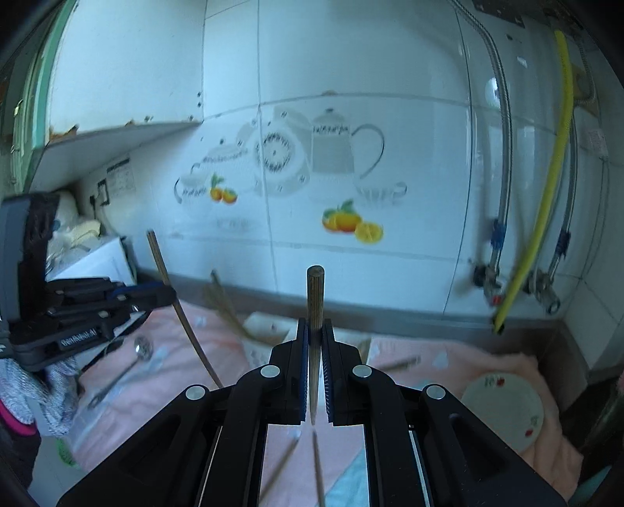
Depth-wise, of the spot at pixel (358,110) and the spot at pixel (120,342), the nearer is the spot at pixel (358,110).
The camera is separated from the spot at pixel (460,183) by 11.4 in.
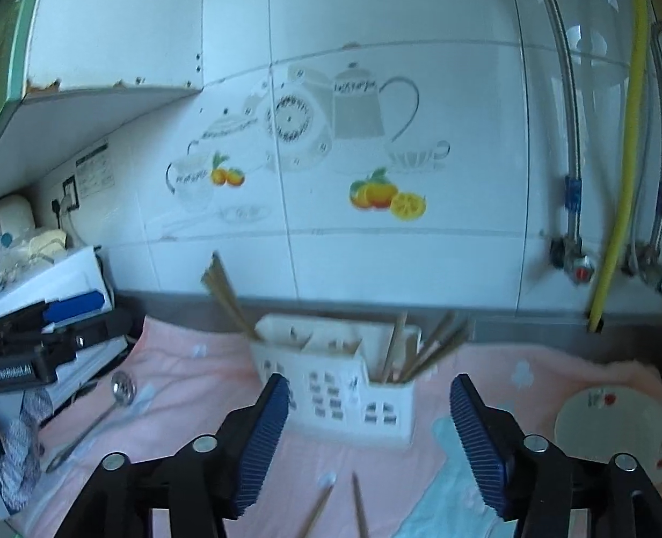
Depth-wise, of the spot at pixel (366,239) and the spot at pixel (492,528), the nearer is the spot at pixel (492,528).
The camera is separated from the spot at pixel (101,387) by 18.8 in.
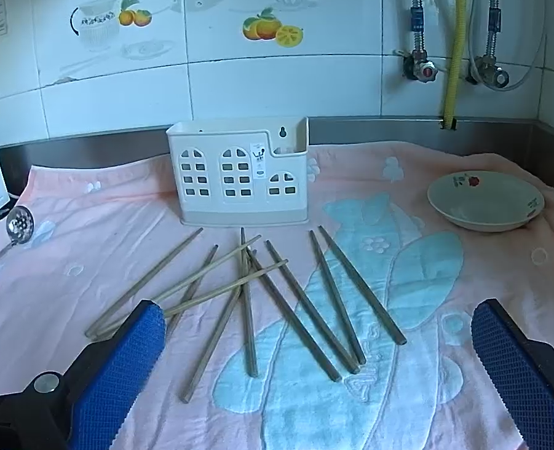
Depth-wise, of the spot at pixel (297,246) and the spot at pixel (292,422), the nearer is the spot at pixel (292,422).
The camera is separated from the spot at pixel (56,75) by 23.8 in.
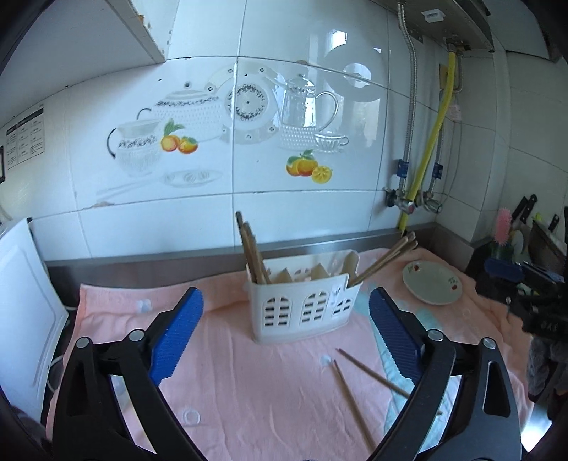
Depth-wise, of the spot at pixel (426,328) and the spot at pixel (174,107), the nearer is the spot at pixel (174,107).
The camera is separated from the spot at pixel (412,203) by 17.5 in.
